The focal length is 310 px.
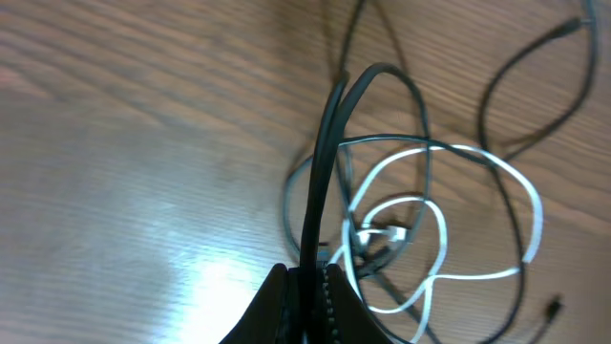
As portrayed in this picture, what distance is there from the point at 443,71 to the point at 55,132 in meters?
0.304

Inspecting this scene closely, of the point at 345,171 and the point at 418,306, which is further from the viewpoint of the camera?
the point at 418,306

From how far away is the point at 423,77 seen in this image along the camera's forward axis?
0.862 feet

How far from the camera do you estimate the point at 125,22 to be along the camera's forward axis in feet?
0.699

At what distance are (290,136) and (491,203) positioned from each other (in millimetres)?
206

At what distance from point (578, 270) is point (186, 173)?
41.6 centimetres

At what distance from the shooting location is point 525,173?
11.84 inches

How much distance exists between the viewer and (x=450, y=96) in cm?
27.1

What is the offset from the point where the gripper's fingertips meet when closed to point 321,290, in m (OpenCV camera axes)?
(0.004, -0.003, -0.014)

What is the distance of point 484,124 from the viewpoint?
0.282 meters

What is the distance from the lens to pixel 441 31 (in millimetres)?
258

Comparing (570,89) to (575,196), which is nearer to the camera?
(570,89)

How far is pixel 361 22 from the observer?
0.244 metres

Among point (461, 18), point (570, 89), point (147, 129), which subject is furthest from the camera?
point (570, 89)

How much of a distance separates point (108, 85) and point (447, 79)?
26.7cm

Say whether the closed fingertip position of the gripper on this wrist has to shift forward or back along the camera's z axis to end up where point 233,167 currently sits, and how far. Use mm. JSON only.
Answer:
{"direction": "forward", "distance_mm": 150}

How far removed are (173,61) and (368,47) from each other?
5.91 inches

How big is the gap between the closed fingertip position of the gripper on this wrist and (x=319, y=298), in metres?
0.016

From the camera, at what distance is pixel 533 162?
0.985ft

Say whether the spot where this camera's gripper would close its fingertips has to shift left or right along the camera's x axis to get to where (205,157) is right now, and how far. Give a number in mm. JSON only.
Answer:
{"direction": "left", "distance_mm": 78}

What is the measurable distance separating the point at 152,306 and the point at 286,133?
17.9 centimetres

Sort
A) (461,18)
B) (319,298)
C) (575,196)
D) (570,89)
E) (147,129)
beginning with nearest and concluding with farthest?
1. (319,298)
2. (147,129)
3. (461,18)
4. (570,89)
5. (575,196)

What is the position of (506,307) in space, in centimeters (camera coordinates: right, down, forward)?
(21.1, 14.3, 32.6)

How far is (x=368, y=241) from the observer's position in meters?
0.280

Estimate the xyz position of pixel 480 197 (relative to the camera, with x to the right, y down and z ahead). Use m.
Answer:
(0.165, 0.024, 0.295)

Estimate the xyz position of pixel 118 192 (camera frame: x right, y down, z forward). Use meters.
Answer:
(-0.142, 0.015, 0.232)

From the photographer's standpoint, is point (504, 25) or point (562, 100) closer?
point (504, 25)
